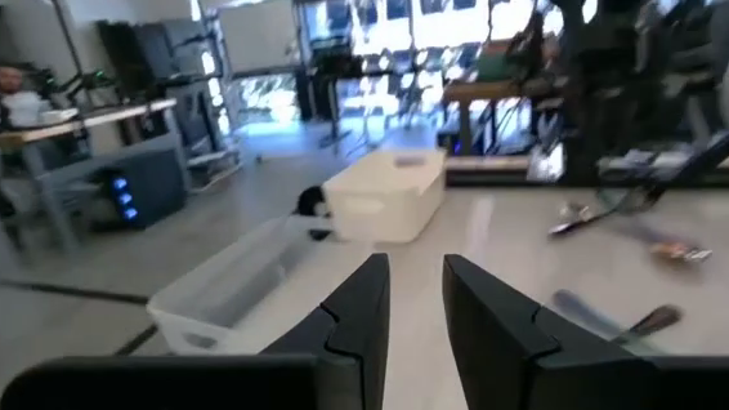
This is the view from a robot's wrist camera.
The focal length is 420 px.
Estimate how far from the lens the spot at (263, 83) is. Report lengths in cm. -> 462.4 cm
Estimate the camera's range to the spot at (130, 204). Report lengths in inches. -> 120.5 in
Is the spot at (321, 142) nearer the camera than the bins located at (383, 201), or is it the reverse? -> The bins located at (383, 201)
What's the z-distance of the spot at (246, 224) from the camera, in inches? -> 114.1 in
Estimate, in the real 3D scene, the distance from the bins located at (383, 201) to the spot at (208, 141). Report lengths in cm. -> 410.5 cm
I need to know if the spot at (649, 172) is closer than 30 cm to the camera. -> No
